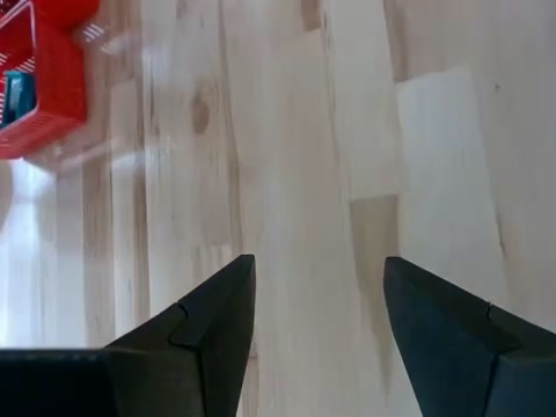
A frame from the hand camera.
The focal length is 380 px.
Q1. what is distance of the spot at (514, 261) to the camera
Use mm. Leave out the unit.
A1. 201

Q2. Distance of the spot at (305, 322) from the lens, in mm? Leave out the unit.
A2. 254

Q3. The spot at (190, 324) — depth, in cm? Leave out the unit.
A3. 6.6

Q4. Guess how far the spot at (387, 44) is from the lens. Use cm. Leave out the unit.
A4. 24.7

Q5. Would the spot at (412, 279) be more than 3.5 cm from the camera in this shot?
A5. yes

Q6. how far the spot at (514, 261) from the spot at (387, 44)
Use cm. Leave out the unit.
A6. 15.6

